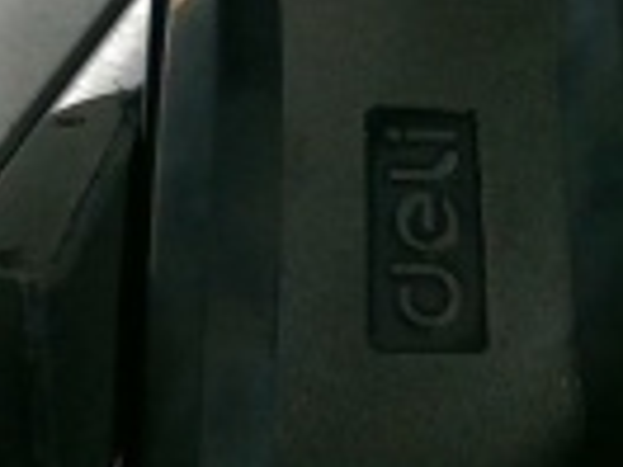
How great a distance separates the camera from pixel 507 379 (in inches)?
3.03

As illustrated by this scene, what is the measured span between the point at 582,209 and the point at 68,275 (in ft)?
0.128

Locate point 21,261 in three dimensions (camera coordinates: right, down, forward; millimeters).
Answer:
(-19, 2, 67)

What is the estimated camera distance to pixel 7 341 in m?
0.065

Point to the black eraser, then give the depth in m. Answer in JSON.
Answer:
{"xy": [408, 129], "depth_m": 0.080}

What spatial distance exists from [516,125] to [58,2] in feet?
0.327

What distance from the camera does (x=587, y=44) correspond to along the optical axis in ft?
0.270

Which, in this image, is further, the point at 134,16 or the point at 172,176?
the point at 134,16

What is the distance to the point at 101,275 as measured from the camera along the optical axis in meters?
0.074

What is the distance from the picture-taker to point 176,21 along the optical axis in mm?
82

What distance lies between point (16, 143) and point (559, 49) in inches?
3.70

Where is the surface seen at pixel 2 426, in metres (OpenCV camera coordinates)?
(-0.020, 0.012, 0.068)

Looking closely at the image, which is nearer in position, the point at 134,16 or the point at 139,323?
the point at 139,323

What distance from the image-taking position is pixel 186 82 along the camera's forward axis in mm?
81

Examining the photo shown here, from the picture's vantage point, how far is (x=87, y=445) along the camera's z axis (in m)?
0.074

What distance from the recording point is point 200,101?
0.263 feet

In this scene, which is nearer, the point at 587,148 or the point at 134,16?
the point at 587,148
